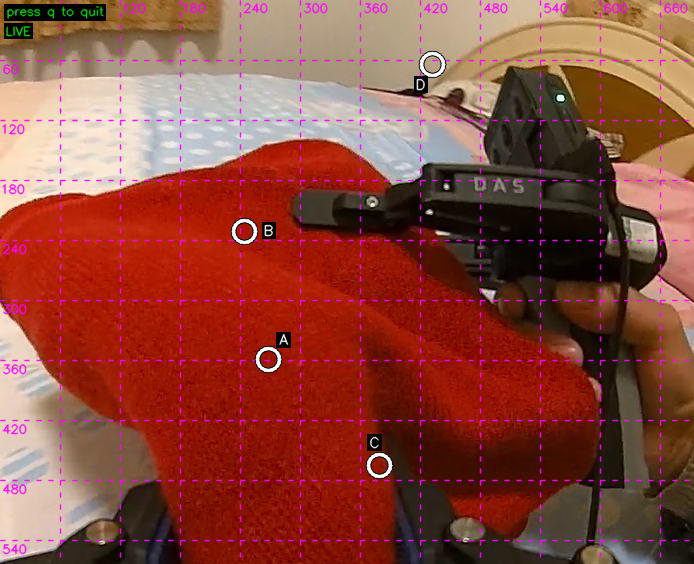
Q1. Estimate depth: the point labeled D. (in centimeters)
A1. 187cm

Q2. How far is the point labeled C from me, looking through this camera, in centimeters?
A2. 9cm

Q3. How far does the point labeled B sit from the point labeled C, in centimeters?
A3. 10cm

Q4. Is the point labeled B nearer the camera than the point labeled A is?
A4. No

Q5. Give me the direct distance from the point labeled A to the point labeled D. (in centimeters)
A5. 208cm

